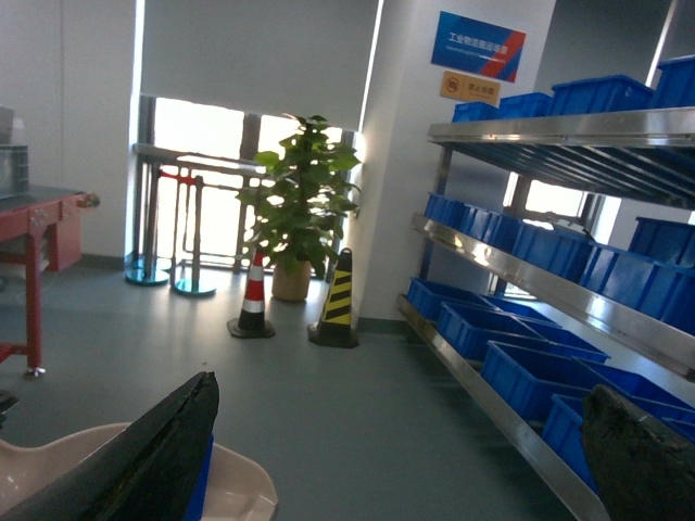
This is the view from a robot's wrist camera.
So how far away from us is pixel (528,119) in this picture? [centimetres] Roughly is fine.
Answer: 190 centimetres
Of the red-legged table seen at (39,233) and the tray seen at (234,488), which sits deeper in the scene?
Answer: The red-legged table
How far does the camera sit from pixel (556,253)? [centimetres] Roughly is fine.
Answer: 169 centimetres
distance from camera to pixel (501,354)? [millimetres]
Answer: 1970 millimetres
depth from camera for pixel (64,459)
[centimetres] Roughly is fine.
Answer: 33 centimetres
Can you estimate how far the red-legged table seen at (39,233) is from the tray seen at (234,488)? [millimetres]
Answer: 2167 millimetres
